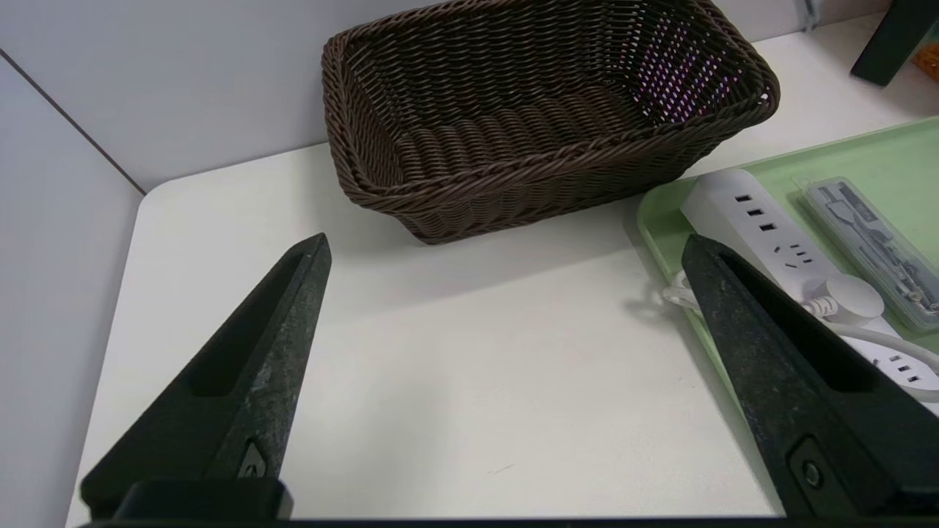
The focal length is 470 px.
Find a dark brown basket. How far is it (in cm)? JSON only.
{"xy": [519, 108], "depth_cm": 45.2}
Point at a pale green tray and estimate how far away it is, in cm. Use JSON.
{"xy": [888, 158], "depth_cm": 37.7}
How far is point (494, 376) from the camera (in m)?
0.320
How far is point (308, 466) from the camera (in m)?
0.301
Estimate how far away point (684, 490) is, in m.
0.269
